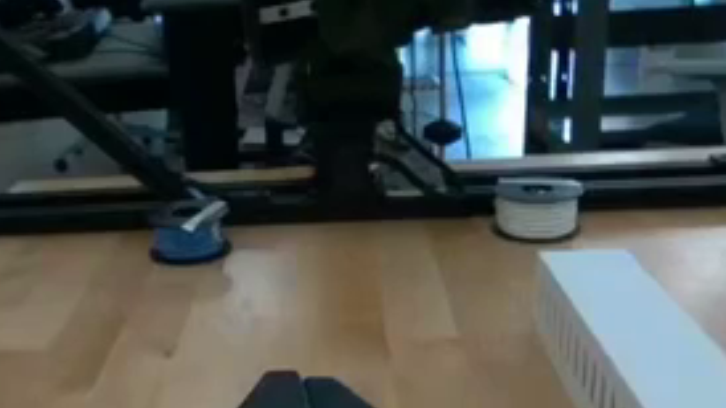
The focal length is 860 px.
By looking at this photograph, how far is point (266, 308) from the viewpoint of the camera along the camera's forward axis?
60.8 centimetres

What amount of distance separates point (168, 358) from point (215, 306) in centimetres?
8.2

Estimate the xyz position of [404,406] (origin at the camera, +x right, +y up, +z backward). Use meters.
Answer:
(0.021, -0.114, -0.485)

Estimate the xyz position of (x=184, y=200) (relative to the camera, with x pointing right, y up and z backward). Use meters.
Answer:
(-0.163, 0.003, -0.764)

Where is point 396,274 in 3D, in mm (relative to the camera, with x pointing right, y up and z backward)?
(22, -54, -665)

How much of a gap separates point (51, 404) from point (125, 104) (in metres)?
0.680

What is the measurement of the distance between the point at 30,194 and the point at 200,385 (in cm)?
40.0

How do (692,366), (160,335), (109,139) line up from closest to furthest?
(692,366) < (160,335) < (109,139)

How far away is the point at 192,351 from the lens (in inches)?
21.50

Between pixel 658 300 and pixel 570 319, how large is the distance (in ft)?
0.145

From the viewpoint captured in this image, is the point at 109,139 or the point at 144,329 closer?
the point at 144,329

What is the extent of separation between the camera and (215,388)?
502mm

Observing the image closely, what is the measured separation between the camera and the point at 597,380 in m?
0.443

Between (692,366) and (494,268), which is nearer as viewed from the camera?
(692,366)

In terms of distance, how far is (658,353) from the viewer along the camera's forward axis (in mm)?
420

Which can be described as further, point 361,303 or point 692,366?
point 361,303

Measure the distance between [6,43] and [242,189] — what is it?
24.9 centimetres

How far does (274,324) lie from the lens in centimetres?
58.5

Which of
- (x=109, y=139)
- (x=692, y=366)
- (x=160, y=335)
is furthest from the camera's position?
(x=109, y=139)

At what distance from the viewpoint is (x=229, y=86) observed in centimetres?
105.9

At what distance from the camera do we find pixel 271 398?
0.097 m

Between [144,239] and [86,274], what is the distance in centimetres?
8.8

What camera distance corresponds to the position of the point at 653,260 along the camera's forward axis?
2.290 ft
